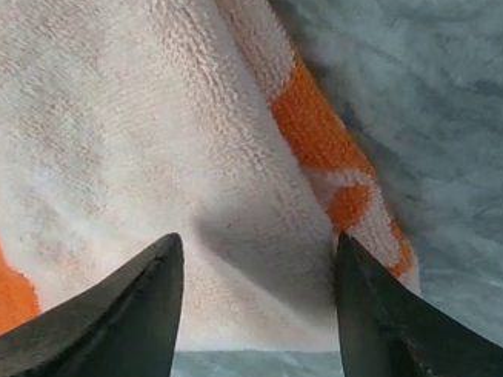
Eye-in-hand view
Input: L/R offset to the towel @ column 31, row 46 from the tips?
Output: Left by 5.6 centimetres
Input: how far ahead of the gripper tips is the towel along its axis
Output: 3.7 centimetres
